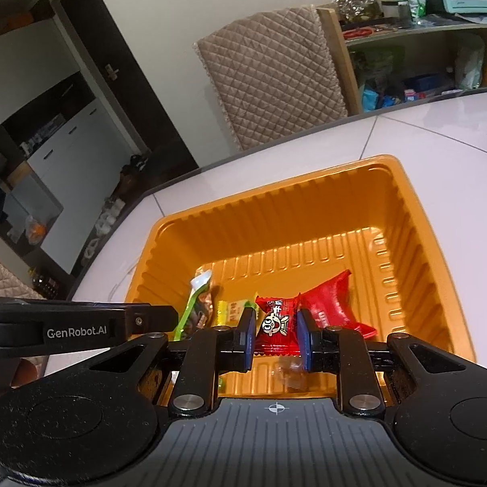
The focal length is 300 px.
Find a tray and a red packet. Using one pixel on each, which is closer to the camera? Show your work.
Tray: at (282, 238), depth ≈ 32.3 cm
Red packet: at (277, 334), depth ≈ 13.7 cm
Compare the depths: 13.7 < 32.3
Answer: red packet
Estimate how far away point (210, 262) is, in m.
0.35
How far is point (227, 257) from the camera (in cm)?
34.7
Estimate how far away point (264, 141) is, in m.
1.09
